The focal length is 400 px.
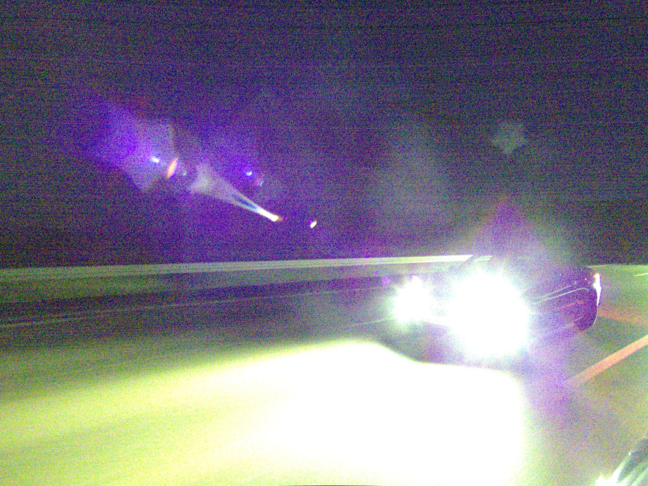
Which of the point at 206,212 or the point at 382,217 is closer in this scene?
the point at 206,212

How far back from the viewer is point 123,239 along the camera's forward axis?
15.8 metres

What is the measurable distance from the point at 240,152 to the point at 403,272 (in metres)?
9.37

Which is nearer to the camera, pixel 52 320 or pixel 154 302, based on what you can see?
pixel 52 320

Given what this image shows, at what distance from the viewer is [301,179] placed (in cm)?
1828

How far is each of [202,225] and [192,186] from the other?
180cm

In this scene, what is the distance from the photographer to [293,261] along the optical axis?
1584cm

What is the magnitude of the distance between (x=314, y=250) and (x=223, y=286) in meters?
6.62

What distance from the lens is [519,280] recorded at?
5.92m

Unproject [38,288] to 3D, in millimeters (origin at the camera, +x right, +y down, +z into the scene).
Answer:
(-7797, 1184, 11181)

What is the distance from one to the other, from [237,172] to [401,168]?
10.1 meters

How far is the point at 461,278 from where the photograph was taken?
6.49 m

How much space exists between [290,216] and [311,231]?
1.20 meters

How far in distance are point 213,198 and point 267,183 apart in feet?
9.31

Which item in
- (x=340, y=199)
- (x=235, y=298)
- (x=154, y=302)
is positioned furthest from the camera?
(x=340, y=199)

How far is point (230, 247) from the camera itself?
18134 mm

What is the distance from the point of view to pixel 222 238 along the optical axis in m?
18.1

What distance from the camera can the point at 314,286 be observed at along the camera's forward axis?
1355 centimetres

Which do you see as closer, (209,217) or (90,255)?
(90,255)

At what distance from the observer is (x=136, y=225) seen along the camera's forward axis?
16.4 m

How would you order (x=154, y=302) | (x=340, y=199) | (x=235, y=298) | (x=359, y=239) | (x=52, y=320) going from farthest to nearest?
(x=359, y=239)
(x=340, y=199)
(x=235, y=298)
(x=154, y=302)
(x=52, y=320)

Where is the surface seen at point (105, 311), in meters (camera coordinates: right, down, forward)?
(-4.74, 1.43, 8.84)

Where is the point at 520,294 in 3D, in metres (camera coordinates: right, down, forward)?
(2.75, 0.69, 5.58)
